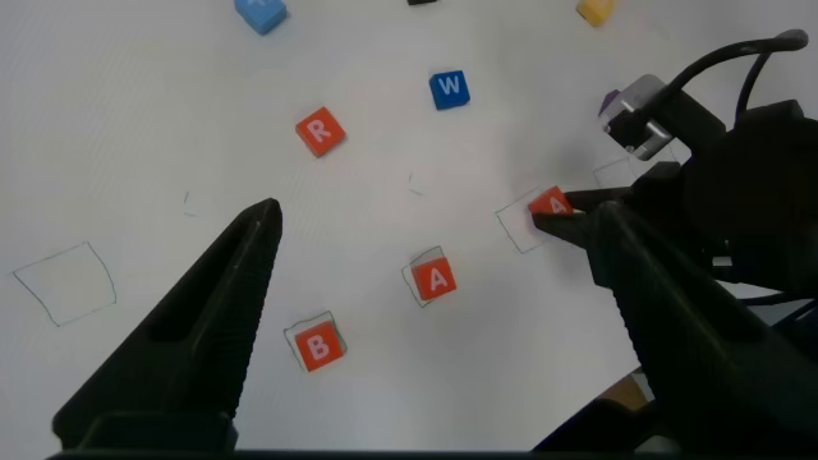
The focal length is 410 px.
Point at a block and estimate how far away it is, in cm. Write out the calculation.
Location: (447, 83)
Endpoints: (445, 73), (454, 106)
Span in the image = sqrt((454 - 445)**2 + (106 - 73)**2) = 34 px
Physical span ~ 3.1 cm
Depth = focal length * physical span / span in the image = 410 * 3.1 / 34 = 37.4 cm
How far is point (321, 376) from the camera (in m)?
0.33
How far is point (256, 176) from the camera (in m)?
0.34
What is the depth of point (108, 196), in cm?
30.8
